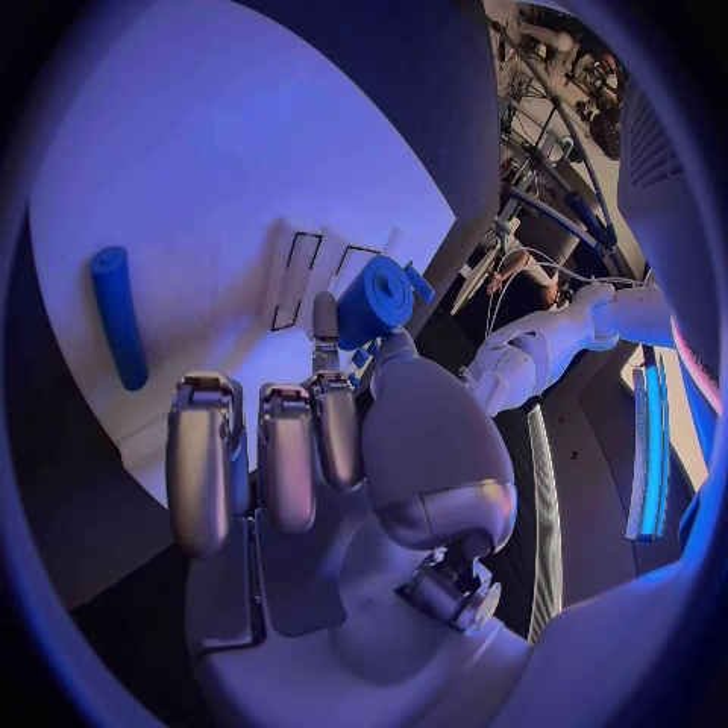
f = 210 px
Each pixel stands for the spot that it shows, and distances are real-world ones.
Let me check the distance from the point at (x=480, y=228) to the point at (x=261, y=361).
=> 55cm.
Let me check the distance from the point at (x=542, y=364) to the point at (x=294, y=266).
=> 38cm.
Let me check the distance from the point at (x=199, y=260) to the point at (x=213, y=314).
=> 3cm.
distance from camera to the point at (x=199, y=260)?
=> 7cm.
